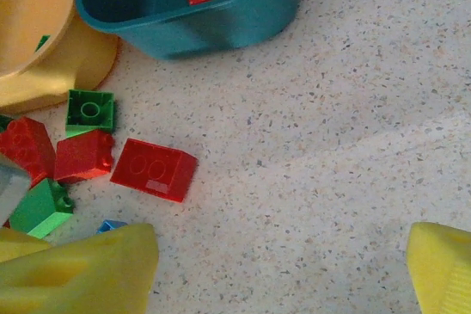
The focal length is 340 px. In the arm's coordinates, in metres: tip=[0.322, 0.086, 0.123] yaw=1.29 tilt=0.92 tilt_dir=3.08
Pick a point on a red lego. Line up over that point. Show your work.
Red lego: pixel (159, 171)
Going straight down, the gripper lands at: (334, 254)
Offset right in the image ≈ -0.106 m
Offset up in the image ≈ 0.051 m
Image right, in the arm's axes = (cos(yaw), sin(yaw)) = (cos(1.29), sin(1.29)) = (0.277, 0.961)
Image up, in the arm's axes = (-sin(yaw), cos(yaw)) = (-0.961, 0.277)
Move = offset right × image right + offset up × image up = -0.106 × (0.277, 0.961) + 0.051 × (-0.961, 0.277) = (-0.078, -0.088) m
New position = tip + move = (0.322, 0.086) + (-0.078, -0.088) = (0.244, -0.002) m
Length of the move = √((-0.078)² + (-0.088)²) = 0.118 m
Lined up before the move (within 0.02 m)? 0.118 ≥ 0.02, so no
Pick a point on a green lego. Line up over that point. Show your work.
Green lego: pixel (90, 109)
Going straight down, the gripper lands at: (334, 254)
Offset right in the image ≈ -0.180 m
Offset up in the image ≈ 0.106 m
Image right, in the arm's axes = (cos(yaw), sin(yaw)) = (cos(1.29), sin(1.29)) = (0.277, 0.961)
Image up, in the arm's axes = (-sin(yaw), cos(yaw)) = (-0.961, 0.277)
Move = offset right × image right + offset up × image up = -0.180 × (0.277, 0.961) + 0.106 × (-0.961, 0.277) = (-0.152, -0.144) m
New position = tip + move = (0.322, 0.086) + (-0.152, -0.144) = (0.170, -0.058) m
Length of the move = √((-0.152)² + (-0.144)²) = 0.209 m
Lined up before the move (within 0.02 m)? 0.209 ≥ 0.02, so no
